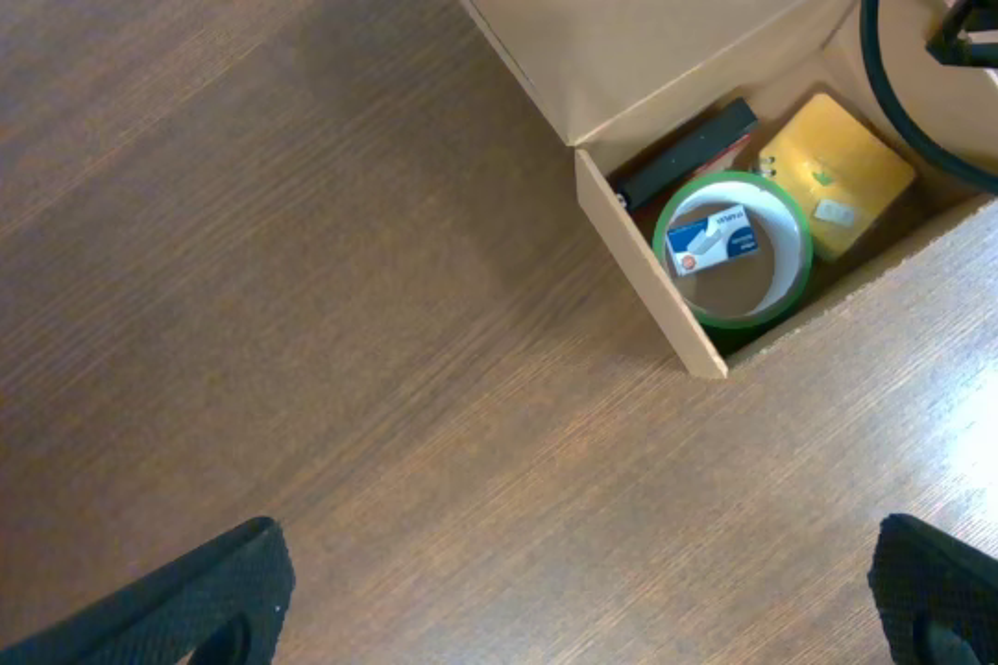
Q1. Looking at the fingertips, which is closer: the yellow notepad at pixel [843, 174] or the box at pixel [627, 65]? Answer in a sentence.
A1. Relative to the fingertips, the closer of the yellow notepad at pixel [843, 174] and the box at pixel [627, 65] is the box.

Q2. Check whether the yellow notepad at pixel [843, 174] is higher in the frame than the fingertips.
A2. Yes.

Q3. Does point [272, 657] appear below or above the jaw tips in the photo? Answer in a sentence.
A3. In the photo, point [272, 657] is below the jaw tips.

